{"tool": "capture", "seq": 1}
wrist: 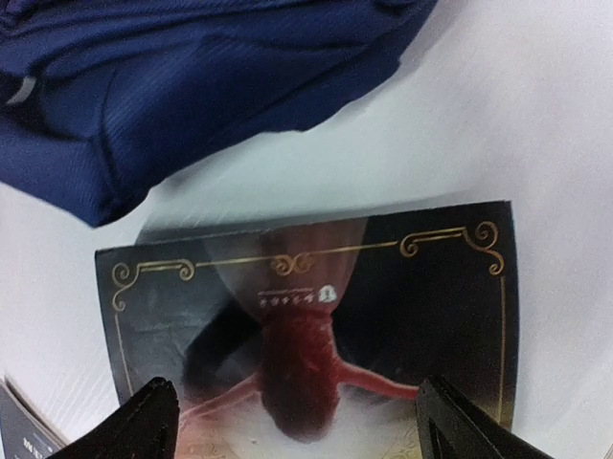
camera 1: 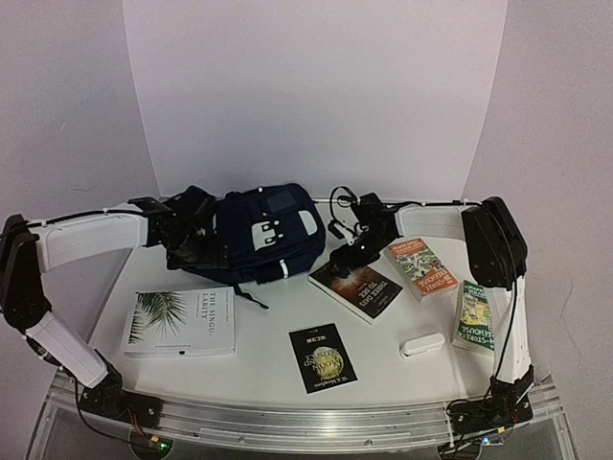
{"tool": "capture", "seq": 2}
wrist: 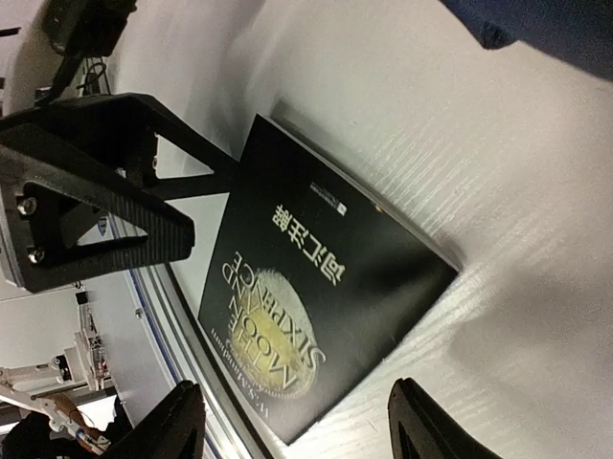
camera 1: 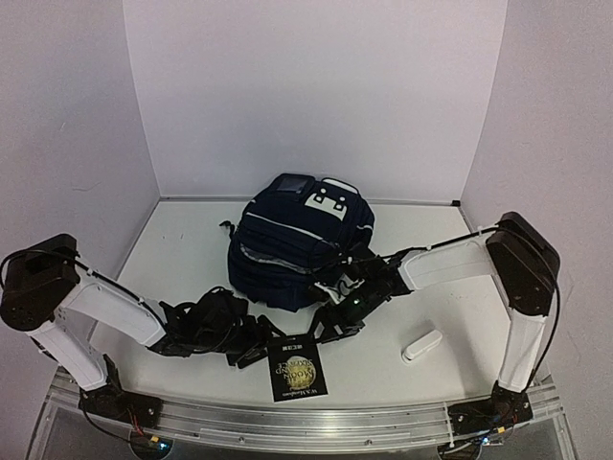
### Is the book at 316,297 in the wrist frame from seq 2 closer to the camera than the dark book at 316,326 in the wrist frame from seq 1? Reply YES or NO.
NO

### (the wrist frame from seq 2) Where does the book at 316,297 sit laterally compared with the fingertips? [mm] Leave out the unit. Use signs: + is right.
5

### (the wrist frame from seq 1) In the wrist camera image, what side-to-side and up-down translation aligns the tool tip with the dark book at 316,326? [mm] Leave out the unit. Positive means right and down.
3, -16

